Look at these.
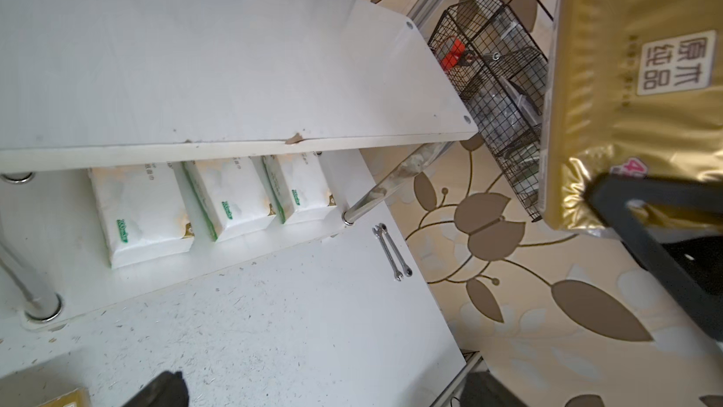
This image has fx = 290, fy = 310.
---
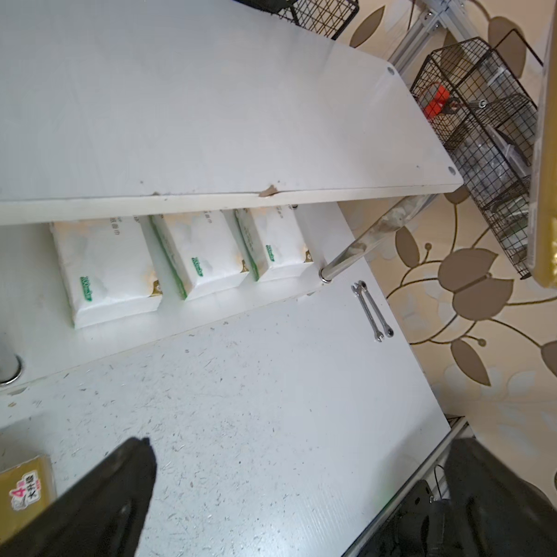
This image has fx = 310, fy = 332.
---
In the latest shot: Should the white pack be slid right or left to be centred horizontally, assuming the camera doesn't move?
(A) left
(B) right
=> (B) right
